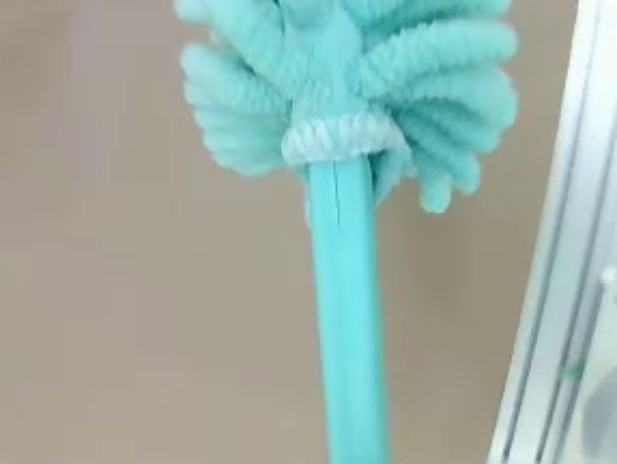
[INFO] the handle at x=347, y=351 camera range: 11.7 cm
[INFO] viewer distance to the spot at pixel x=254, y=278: 48.4 cm
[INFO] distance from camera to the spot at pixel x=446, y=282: 47.4 cm
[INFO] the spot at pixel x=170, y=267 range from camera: 48.7 cm
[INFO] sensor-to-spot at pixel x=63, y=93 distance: 47.1 cm
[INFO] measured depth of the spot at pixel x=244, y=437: 50.6 cm
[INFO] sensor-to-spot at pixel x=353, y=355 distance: 11.7 cm
